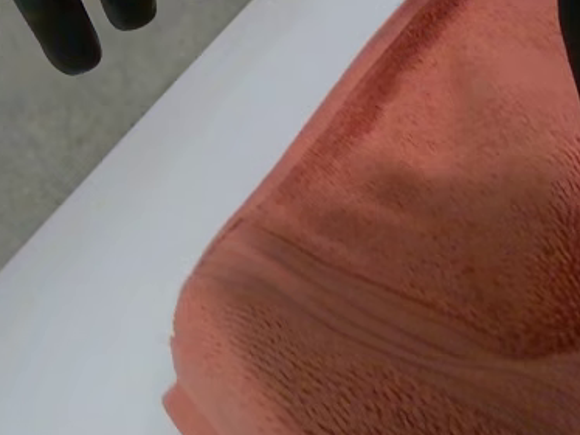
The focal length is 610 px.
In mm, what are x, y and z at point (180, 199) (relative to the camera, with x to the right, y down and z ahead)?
(-74, -12, 413)

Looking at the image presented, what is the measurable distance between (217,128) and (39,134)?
0.237 metres

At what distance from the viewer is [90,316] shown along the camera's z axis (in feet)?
1.274

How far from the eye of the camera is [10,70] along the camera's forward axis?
0.566m

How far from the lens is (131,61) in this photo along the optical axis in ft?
2.001

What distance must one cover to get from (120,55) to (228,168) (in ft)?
0.921

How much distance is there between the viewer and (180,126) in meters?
0.515

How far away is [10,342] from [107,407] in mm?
195

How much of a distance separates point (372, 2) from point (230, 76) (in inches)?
6.13

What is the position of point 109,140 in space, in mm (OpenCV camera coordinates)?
(-184, -79, 622)

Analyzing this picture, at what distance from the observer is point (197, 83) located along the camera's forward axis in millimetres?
573

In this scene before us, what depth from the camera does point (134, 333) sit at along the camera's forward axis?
336mm

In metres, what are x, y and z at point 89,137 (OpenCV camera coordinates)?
(-0.202, -0.081, 0.614)

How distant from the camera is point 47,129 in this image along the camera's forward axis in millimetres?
595

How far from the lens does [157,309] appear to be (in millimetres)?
334

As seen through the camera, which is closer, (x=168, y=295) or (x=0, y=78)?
(x=168, y=295)

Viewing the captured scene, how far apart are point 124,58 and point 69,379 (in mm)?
360

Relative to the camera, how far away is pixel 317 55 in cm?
41.1

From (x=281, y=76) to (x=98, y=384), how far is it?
23.5 cm
